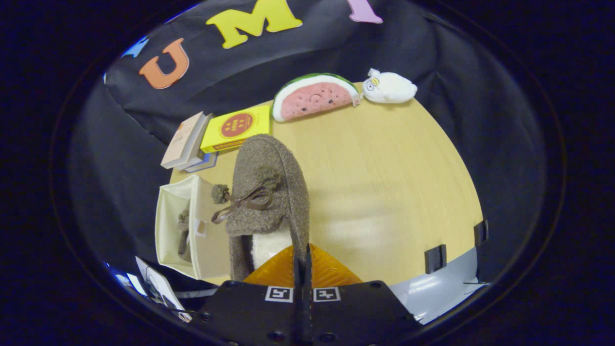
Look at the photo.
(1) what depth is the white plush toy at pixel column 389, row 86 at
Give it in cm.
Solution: 41.8 cm.
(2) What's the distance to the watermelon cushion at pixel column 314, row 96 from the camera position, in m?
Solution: 0.455 m.
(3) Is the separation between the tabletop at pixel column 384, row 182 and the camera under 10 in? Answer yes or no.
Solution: No.
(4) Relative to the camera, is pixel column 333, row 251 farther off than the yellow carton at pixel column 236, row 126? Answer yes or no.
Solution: No.
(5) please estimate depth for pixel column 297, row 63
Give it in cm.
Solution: 55.6 cm.
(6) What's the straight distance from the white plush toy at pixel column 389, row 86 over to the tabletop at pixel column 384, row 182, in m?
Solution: 0.384 m.
